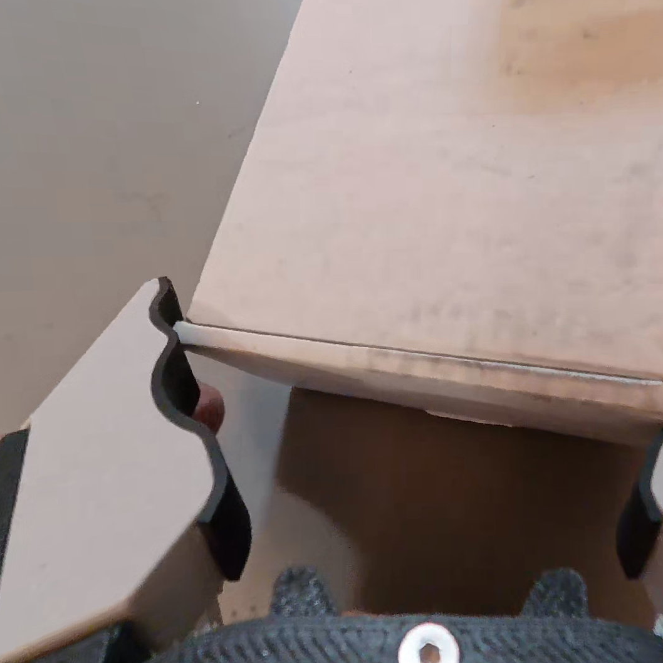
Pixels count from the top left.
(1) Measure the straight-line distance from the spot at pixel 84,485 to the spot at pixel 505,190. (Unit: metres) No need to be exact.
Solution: approximately 0.09 m
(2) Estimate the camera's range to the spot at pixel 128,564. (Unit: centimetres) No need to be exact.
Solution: approximately 7 cm
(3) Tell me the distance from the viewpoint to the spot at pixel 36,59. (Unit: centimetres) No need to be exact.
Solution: approximately 22 cm
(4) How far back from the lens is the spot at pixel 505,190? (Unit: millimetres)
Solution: approximately 98 mm
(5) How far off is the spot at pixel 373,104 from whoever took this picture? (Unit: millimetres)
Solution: approximately 122 mm
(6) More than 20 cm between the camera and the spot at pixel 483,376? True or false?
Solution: false
